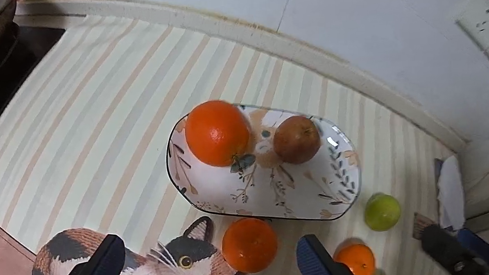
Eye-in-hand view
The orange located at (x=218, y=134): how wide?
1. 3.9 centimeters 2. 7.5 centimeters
2
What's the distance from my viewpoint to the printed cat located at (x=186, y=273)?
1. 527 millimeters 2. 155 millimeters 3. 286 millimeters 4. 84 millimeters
3
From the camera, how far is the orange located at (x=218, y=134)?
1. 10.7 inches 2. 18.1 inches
1
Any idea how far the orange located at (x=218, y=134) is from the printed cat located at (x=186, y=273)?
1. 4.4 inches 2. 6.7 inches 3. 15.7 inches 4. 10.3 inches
2
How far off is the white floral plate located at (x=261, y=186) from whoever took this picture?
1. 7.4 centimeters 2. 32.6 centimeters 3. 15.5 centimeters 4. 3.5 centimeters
2
